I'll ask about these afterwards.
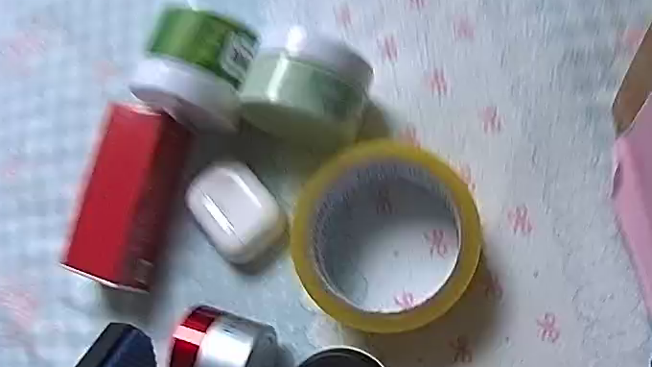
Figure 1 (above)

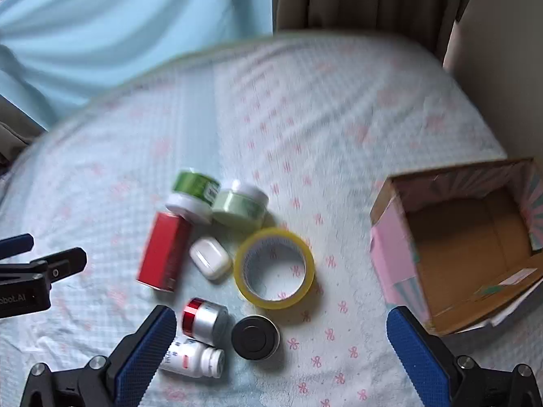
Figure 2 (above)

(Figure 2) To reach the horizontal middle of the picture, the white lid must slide right.
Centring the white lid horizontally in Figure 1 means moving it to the right.
